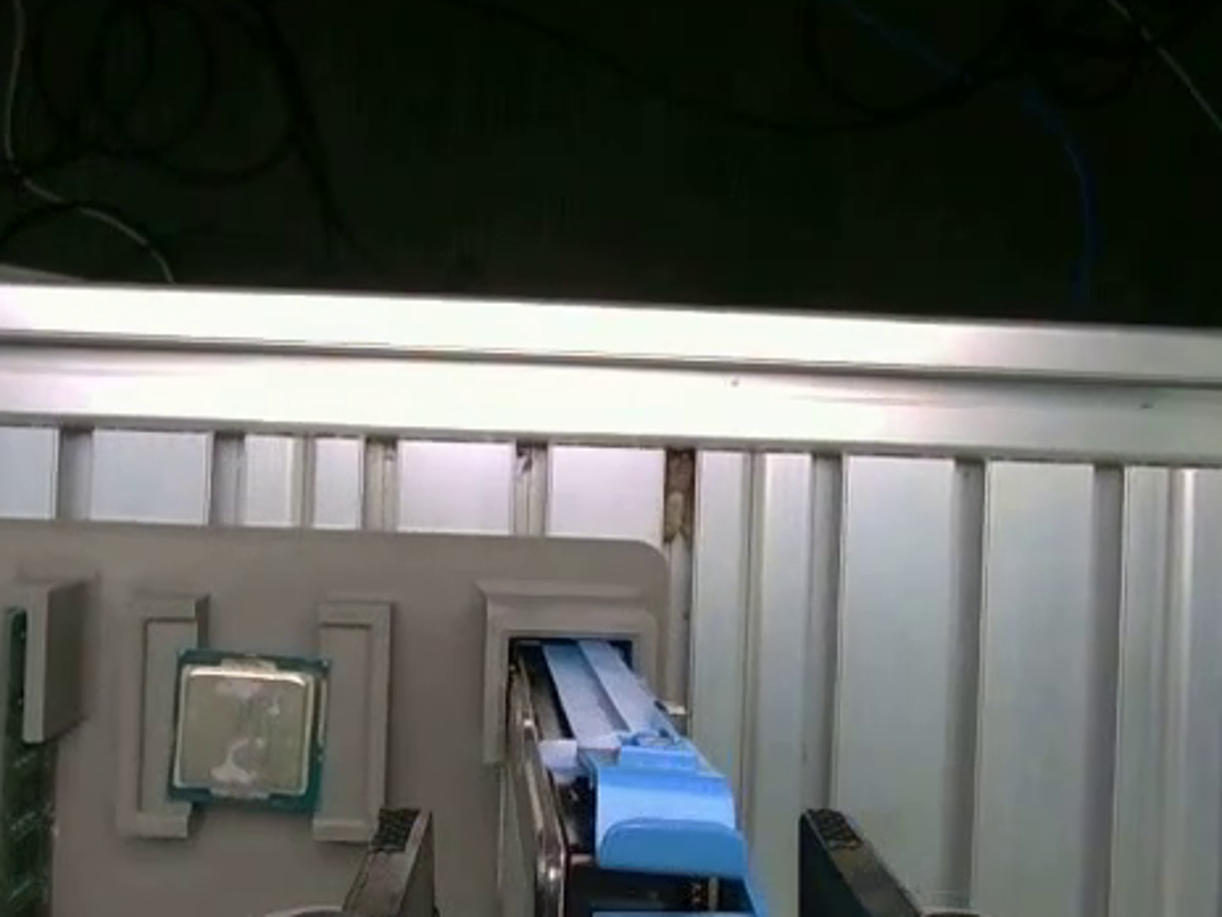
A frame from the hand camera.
line length the processor chip seen at (254,723) to the disk seen at (628,849) - 15.9 centimetres.
width of the processor chip in scene - 3.7 centimetres.
the processor chip range from camera - 25.1 centimetres.
camera depth of the grey holder tray - 26.3 centimetres.
camera range to the disk - 11.6 centimetres.
